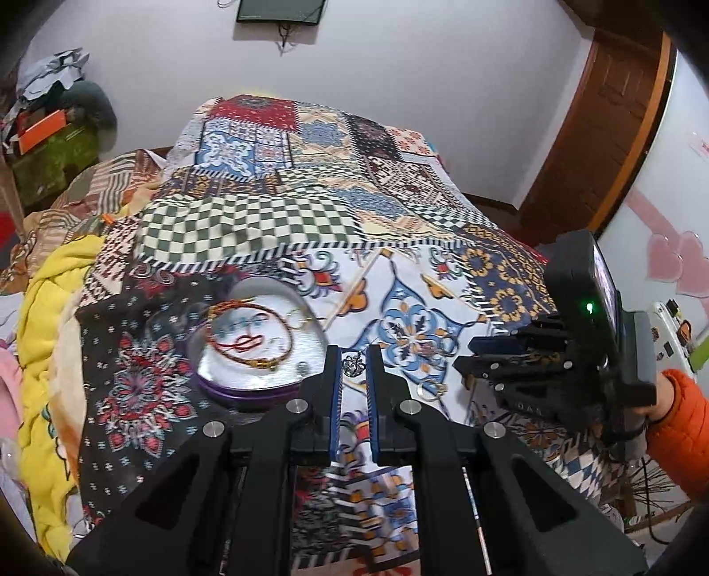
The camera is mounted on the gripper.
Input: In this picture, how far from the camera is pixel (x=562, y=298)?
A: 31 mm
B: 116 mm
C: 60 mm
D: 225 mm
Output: B
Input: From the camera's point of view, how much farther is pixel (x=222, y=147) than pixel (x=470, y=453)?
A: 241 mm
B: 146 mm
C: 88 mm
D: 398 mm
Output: D
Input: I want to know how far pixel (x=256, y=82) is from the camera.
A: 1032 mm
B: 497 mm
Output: A
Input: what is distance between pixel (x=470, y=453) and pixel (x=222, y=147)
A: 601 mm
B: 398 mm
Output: A
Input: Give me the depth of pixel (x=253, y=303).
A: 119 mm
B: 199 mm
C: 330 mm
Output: B
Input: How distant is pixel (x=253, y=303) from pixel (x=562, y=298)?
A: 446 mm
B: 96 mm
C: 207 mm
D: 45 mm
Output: C
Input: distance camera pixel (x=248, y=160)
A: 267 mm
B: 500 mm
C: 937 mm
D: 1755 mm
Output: B
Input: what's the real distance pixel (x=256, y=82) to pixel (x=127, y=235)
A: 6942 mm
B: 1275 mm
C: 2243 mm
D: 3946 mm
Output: B
